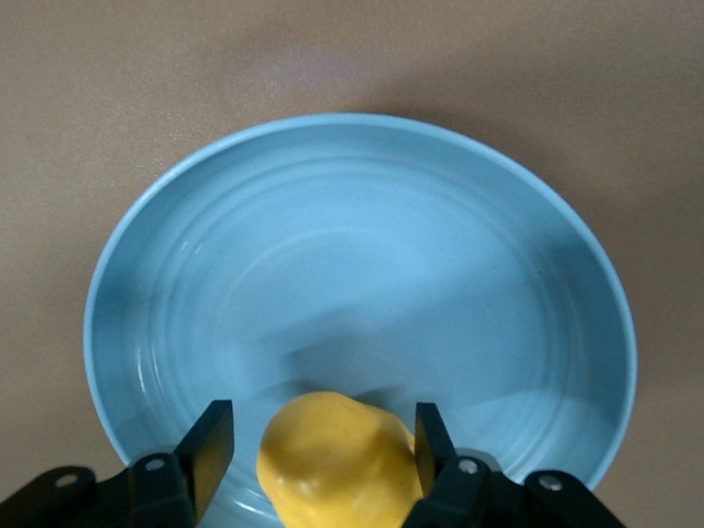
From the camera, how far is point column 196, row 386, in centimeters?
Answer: I'd estimate 18.4 centimeters.
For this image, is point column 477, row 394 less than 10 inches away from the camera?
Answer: yep
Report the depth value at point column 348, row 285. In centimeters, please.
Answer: 16.7 centimeters.
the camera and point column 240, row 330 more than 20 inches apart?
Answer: nope
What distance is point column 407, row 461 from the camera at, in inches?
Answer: Close to 5.8 inches.
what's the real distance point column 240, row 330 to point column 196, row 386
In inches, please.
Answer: Roughly 1.3 inches in a straight line.
